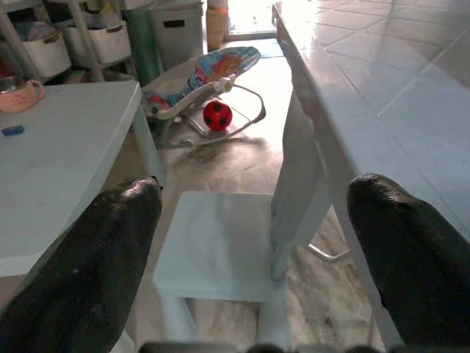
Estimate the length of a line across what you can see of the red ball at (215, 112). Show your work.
Actual span ~ 14.4 cm
Edges: (207, 104), (228, 125)
Span in pixels = sqrt((228 - 207)**2 + (125 - 104)**2) = 30 px
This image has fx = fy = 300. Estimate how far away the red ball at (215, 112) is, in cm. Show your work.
Distance = focal length * actual span / span in pixels = 300 * 14.4 / 30 = 144.0 cm
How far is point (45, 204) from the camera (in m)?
0.545
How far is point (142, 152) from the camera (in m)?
1.123
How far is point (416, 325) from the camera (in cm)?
6.8
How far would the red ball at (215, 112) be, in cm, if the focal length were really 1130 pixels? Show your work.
Distance = focal length * actual span / span in pixels = 1130 * 14.4 / 30 = 542.4 cm
